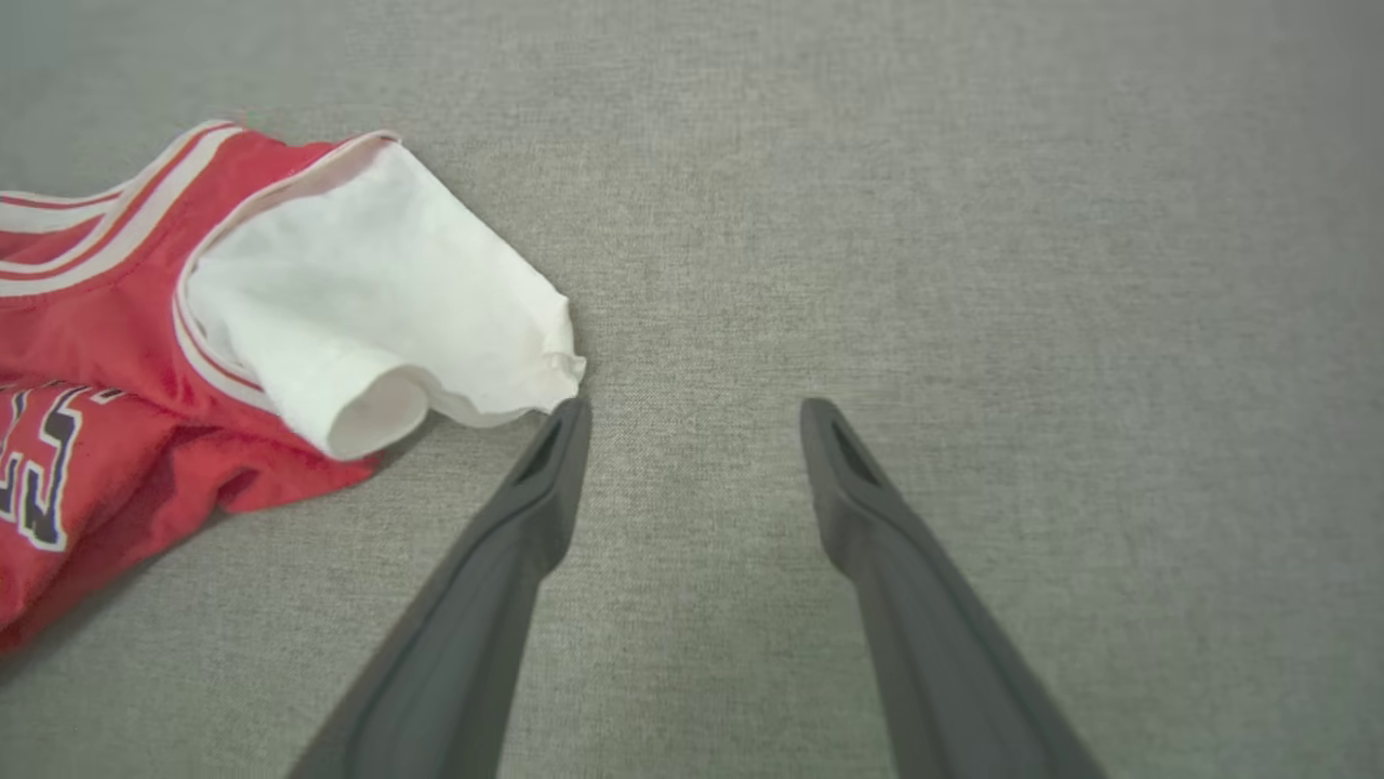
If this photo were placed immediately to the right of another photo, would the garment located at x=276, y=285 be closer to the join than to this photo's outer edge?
yes
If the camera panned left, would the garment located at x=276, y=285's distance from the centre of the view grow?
no
